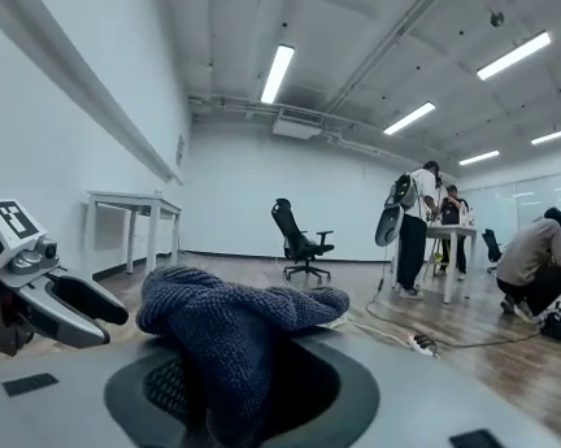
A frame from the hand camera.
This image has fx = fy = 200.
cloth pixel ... 221,331
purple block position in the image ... Purple block not visible.
